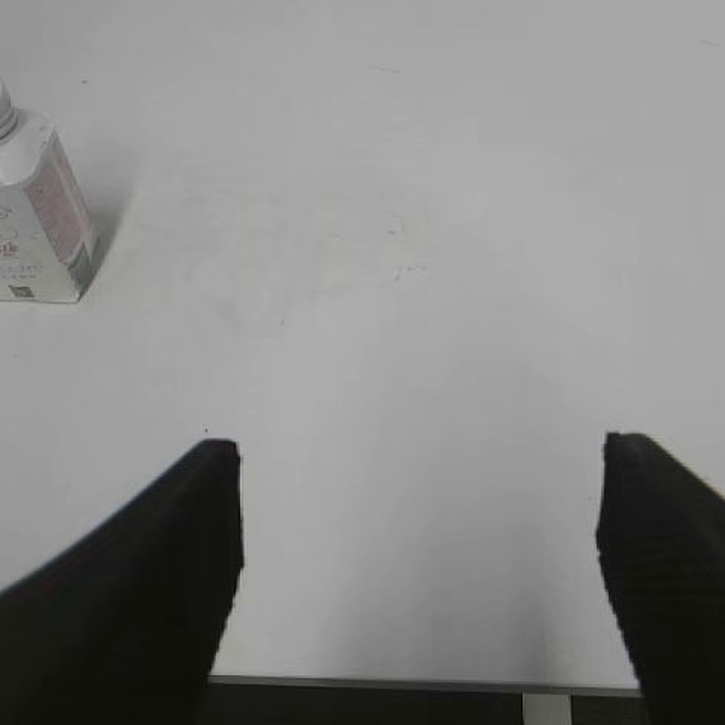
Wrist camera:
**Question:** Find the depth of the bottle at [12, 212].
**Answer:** about 37.0 centimeters

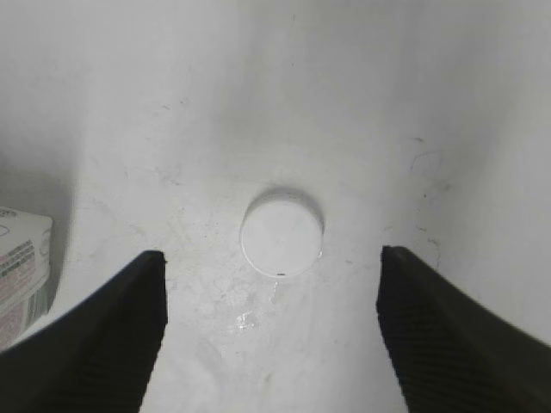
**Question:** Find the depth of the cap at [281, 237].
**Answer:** about 20.2 centimeters

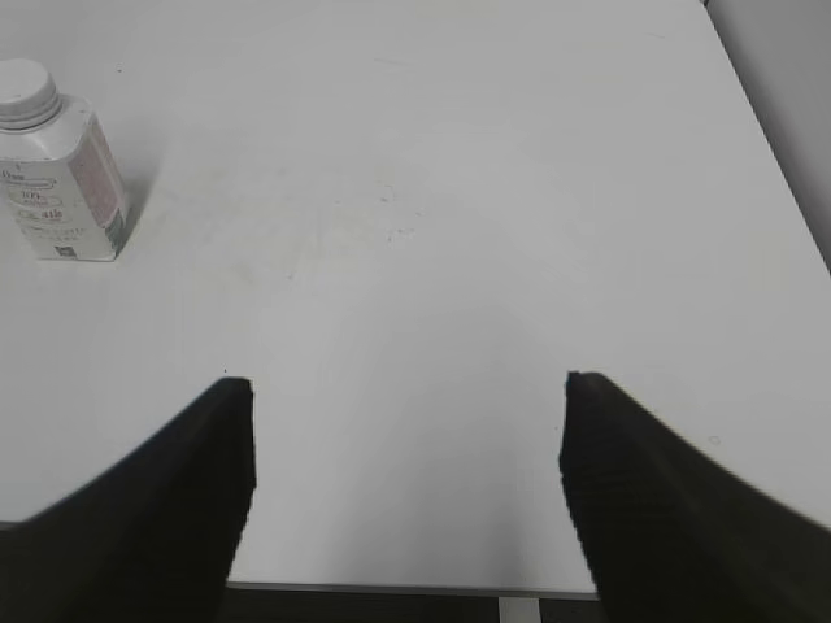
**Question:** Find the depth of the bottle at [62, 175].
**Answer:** about 36.7 centimeters

